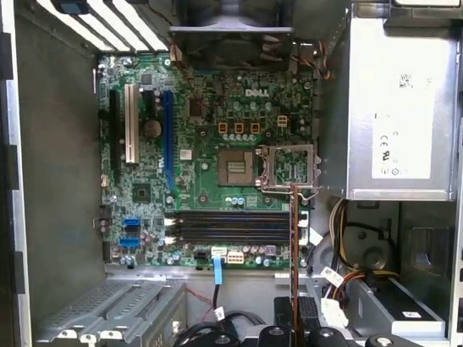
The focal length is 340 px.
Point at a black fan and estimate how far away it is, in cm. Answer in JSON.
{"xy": [221, 34], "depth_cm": 24.3}
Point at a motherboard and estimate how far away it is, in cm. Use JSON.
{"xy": [206, 151], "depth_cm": 38.3}
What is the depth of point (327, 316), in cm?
28.2
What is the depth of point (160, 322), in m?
0.316
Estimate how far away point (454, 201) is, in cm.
24.2
